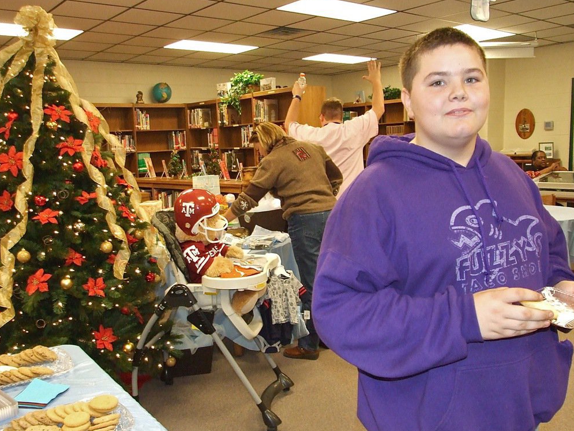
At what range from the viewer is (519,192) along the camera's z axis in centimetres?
116

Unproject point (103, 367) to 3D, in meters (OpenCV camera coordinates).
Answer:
(-0.94, 0.77, 2.63)

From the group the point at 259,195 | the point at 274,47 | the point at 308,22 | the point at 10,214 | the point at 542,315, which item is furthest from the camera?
the point at 274,47

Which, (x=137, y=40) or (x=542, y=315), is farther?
(x=137, y=40)

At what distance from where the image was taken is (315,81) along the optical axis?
459 inches

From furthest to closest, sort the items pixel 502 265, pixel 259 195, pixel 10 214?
pixel 259 195, pixel 10 214, pixel 502 265

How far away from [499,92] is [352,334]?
9.41 metres

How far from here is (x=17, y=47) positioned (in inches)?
99.9

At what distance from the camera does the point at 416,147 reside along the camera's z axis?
107cm

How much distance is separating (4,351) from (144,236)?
0.85 meters

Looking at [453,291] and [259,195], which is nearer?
[453,291]

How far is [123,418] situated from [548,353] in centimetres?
93

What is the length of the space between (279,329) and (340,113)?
2061 millimetres

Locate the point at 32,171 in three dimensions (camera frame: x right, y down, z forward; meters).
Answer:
(-1.19, -0.20, 2.45)

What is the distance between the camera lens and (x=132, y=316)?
9.14 ft

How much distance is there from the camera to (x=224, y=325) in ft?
9.78

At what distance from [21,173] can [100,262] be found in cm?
57

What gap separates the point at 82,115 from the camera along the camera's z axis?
2618 millimetres

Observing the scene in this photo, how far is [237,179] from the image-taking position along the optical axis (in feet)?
22.8

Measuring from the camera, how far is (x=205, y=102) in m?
8.32

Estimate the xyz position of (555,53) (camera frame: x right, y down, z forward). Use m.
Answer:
(4.45, -2.67, 8.65)

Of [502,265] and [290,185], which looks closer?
[502,265]

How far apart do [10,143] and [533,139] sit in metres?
8.72
